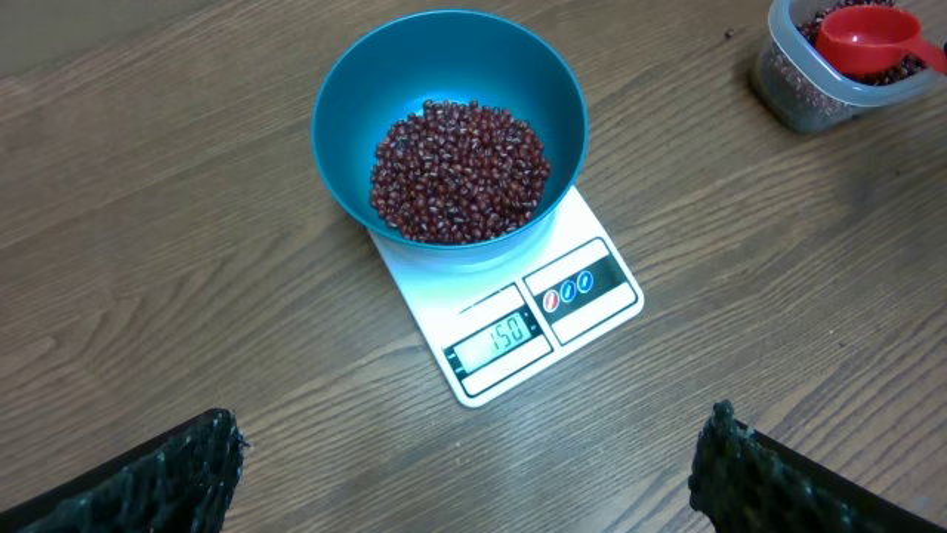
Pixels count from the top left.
sideways offset of the bowl located at column 339, row 102 from fingertips ... 3.5 inches left
the scale located at column 583, row 310 distance (gripper tips) ... 10.2 inches
the bowl located at column 339, row 102 vertical offset from gripper line, gripper frame ... 1.2 inches up
TCP approach offset of the bowl located at column 339, row 102 ... 10.1 inches
